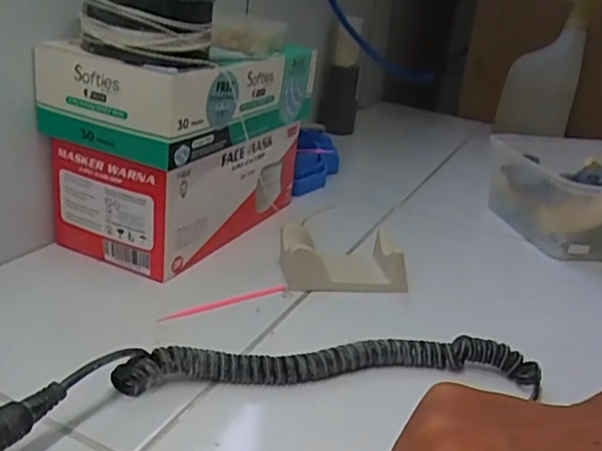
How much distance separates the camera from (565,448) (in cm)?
20.7

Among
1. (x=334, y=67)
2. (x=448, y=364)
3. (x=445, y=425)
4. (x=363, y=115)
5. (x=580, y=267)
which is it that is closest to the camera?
(x=445, y=425)

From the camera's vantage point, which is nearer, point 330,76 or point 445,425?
point 445,425

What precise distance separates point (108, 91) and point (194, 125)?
0.06 m

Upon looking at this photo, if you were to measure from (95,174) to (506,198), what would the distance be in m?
0.38

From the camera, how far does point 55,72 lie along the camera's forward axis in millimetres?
384

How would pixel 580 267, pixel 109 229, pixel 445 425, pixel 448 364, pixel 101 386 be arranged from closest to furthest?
pixel 445 425 < pixel 101 386 < pixel 448 364 < pixel 109 229 < pixel 580 267

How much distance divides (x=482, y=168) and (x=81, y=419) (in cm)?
44.6

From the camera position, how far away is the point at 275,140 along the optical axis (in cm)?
50.2

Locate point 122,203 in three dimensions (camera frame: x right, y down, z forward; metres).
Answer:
(-0.121, -0.015, 0.408)

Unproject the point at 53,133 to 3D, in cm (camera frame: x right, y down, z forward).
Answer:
(-16.5, -6.1, 40.4)

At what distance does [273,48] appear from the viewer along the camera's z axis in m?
0.49

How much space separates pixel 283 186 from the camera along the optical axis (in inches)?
21.83

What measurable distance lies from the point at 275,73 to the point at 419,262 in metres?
0.24

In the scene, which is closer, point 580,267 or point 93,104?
point 93,104

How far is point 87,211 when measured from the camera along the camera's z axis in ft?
1.39

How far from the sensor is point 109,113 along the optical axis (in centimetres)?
37.5

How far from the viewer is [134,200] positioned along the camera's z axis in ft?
1.32

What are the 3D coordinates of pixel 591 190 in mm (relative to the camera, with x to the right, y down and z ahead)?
(239, -29, 497)

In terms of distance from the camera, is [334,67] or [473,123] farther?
[473,123]

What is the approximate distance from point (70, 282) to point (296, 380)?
7.82 inches

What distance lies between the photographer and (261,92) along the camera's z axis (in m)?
0.44

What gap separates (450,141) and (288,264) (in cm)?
66.3
